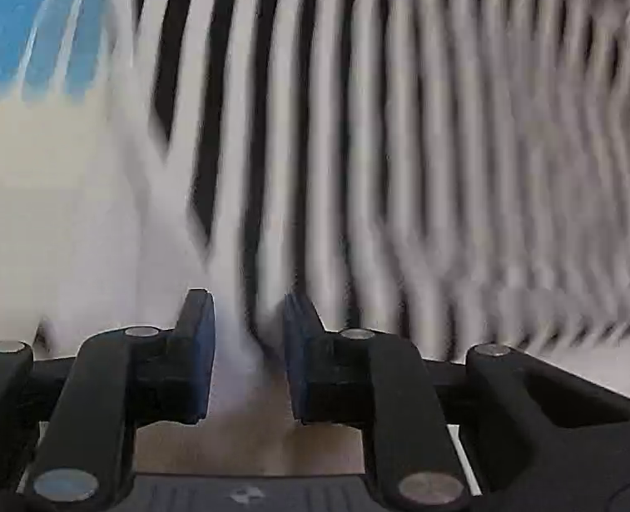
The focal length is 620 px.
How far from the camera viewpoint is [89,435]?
73mm

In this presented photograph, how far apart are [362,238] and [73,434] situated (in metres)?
0.147

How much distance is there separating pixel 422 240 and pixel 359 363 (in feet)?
0.381

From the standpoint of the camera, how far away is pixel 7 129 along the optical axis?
0.203 metres

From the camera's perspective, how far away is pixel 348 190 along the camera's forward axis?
0.212 meters

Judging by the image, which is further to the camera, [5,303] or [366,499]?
[5,303]

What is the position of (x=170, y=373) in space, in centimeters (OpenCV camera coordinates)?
(-2.3, 2.0, 10.0)

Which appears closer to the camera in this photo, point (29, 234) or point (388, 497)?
point (388, 497)

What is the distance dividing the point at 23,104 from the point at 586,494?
0.708ft

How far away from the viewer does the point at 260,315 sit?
0.186m

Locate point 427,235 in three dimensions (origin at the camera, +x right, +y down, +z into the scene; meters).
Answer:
(0.039, -0.007, 0.217)

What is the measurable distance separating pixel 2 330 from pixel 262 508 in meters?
0.160

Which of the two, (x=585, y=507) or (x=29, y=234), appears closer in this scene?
(x=585, y=507)

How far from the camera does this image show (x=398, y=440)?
7.6cm

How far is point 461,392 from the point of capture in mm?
99

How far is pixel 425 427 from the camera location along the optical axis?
0.080m

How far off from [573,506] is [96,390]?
0.210 ft

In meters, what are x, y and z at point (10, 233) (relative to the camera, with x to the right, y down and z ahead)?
(-0.104, -0.005, 0.197)

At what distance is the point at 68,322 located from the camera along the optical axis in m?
0.189

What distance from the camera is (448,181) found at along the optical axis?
22.7cm
